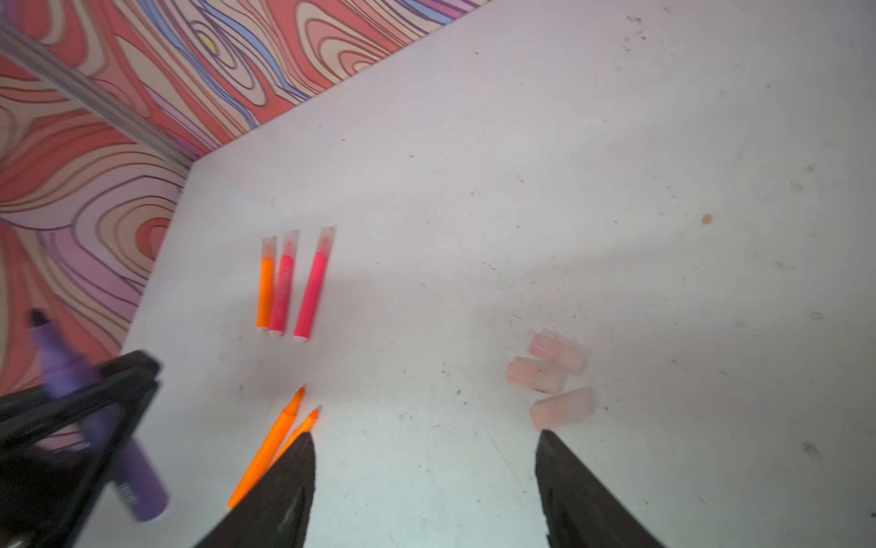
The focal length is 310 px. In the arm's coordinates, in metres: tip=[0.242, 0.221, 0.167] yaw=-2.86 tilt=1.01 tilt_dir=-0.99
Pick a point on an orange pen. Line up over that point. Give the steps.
Orange pen: at (269, 244)
Where the gripper would land: (517, 447)
Gap right in the picture ≈ -0.320 m
Gap up in the picture ≈ 0.239 m
Picture right, in the arm's axes = (cos(yaw), sin(yaw)) = (cos(-2.86), sin(-2.86)) = (-0.961, -0.278)
Picture up, in the arm's axes = (-sin(yaw), cos(yaw)) = (0.278, -0.961)
Move = gap right × picture right + gap up × picture up = -0.320 × (-0.961, -0.278) + 0.239 × (0.278, -0.961) = (0.374, -0.141) m
Goal = tip + move = (0.242, 0.221) + (0.374, -0.141) = (0.616, 0.080) m
Length of the move = √(0.374² + (-0.141)²) = 0.400 m
Already lined up (within 0.02 m)? 0.400 ≥ 0.02, so no
